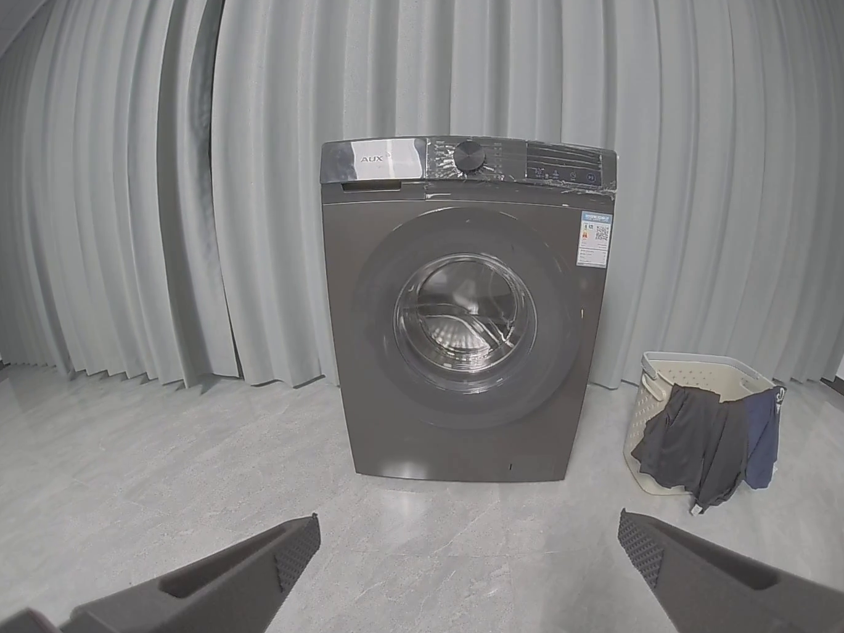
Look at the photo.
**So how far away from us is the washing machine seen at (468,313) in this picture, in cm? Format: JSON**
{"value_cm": 67.3}

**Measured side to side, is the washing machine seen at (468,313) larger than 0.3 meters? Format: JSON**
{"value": true}

